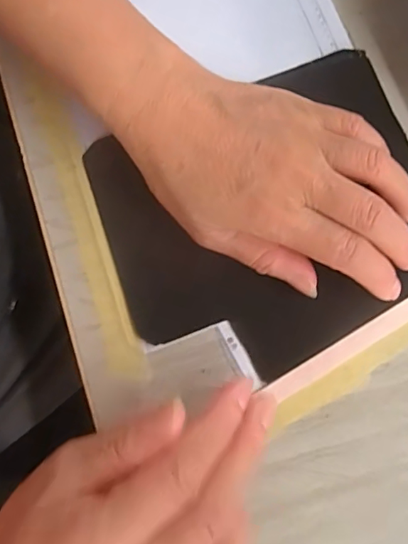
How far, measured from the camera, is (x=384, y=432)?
26.9 cm

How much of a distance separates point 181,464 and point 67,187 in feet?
0.503

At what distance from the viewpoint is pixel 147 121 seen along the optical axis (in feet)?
0.768

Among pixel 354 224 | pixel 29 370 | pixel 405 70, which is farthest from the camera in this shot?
pixel 29 370

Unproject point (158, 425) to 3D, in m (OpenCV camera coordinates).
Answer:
(-0.018, 0.062, 0.240)

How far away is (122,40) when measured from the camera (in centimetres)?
22.9

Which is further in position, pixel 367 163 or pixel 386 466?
pixel 386 466

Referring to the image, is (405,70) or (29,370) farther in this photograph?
(29,370)

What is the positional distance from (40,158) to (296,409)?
19.3 centimetres

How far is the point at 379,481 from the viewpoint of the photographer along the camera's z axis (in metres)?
0.269

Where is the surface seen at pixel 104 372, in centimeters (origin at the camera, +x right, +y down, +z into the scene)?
(-4.9, 4.8, 28.9)

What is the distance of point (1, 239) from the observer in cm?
36.8

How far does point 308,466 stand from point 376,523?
4.1 centimetres

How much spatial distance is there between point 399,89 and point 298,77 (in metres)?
0.058

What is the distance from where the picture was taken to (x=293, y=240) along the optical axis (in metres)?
0.237

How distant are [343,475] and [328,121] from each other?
0.577ft

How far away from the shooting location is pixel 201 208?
24.3 centimetres

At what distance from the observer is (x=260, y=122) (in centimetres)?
23.0

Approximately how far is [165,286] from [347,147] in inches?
11.54

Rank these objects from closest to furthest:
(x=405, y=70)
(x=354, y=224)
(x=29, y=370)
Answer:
(x=354, y=224), (x=405, y=70), (x=29, y=370)

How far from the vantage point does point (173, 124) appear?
233mm

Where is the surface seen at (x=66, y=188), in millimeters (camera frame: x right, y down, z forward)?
(-76, -49, 290)
